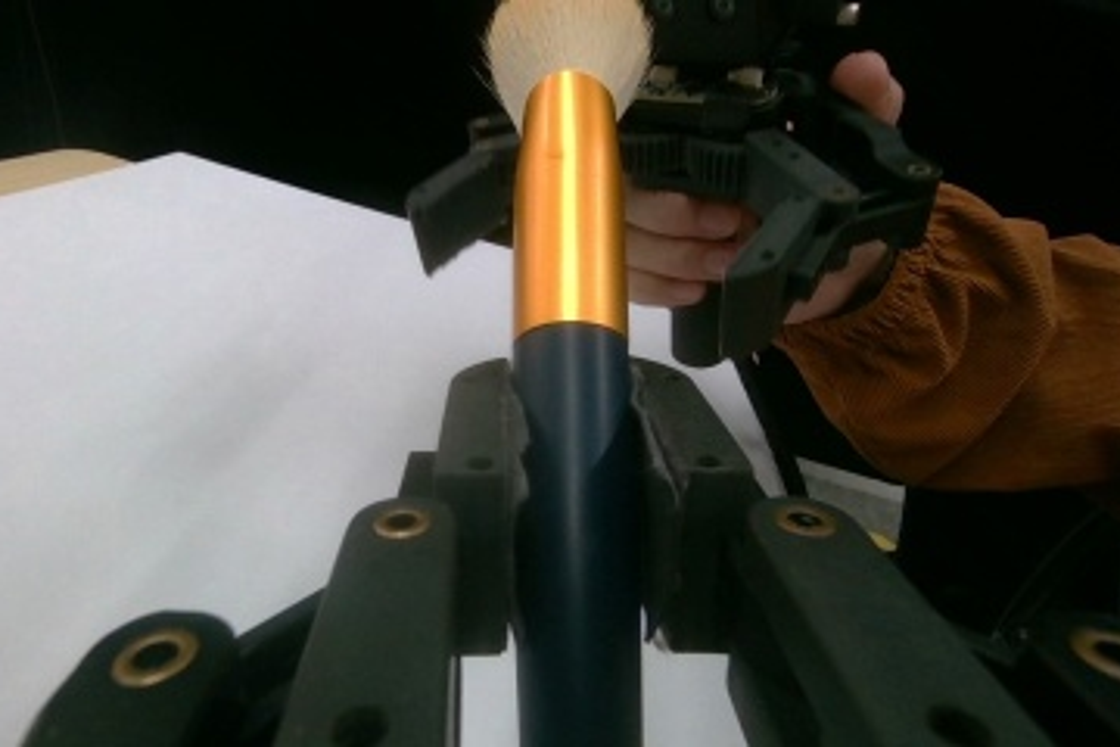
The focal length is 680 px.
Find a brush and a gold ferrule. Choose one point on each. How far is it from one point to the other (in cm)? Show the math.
Brush: pixel (567, 48), depth: about 9.7 cm
Gold ferrule: pixel (570, 287), depth: about 8.4 cm
Offset in the image plane: about 3.6 cm
Depth offset = 9.7 - 8.4 = 1.3 cm
Total distance = sqrt(offset in the image plane^2 + depth offset^2) = sqrt(3.6^2 + 1.3^2) = 3.8 cm
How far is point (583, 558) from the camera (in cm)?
7.4
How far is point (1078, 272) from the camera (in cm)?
26.9
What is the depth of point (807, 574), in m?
0.06
